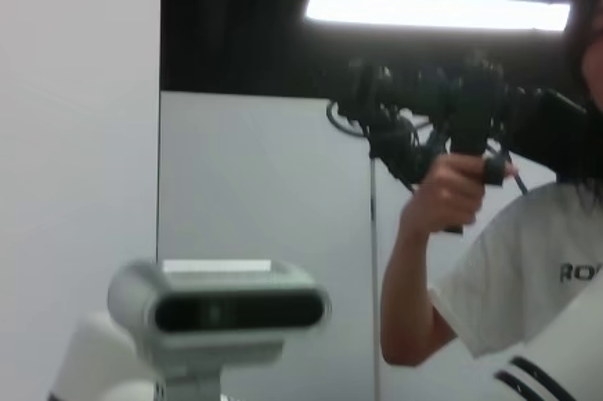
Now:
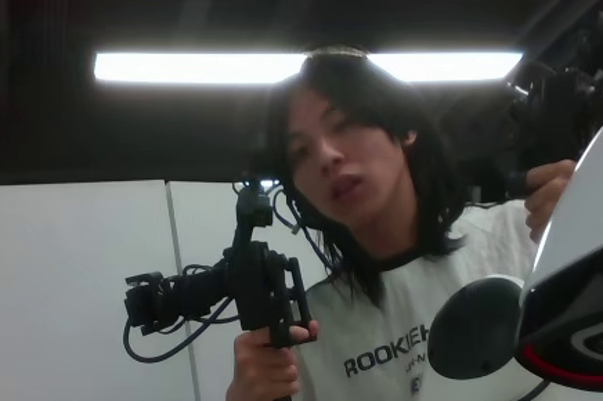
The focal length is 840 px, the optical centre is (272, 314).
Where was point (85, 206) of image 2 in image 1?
[291, 119]
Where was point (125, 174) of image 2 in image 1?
hidden
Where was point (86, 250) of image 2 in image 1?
[287, 162]
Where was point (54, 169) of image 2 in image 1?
hidden
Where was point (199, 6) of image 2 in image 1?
out of view
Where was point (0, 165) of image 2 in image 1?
hidden
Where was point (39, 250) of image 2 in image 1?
[244, 157]
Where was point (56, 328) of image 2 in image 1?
[251, 232]
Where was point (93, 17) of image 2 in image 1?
out of view
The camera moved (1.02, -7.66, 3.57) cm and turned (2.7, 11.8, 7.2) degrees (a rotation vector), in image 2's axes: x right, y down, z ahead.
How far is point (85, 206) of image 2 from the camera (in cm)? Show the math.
In image 1: (291, 119)
Lens distortion: small
With the camera's turn undone = (291, 119) rotated by (-2.7, -11.8, -7.2) degrees = (95, 167)
Parallax in y = 167 − 206 = -39 px
Pixels from centre = 167 − 314 = -147 px
Depth = (focal length × move down − pixels from centre × move ahead) ÷ parallax = (840 × (-7.66) − (-147) × 3.57) ÷ (-39) = (-6434.4 − (-524.79)) ÷ (-39) = -5909.61 ÷ (-39) = 151.5 cm
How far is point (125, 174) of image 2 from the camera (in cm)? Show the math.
In image 1: hidden, so can't triangulate
Depth by eye ≈ 503.6 cm
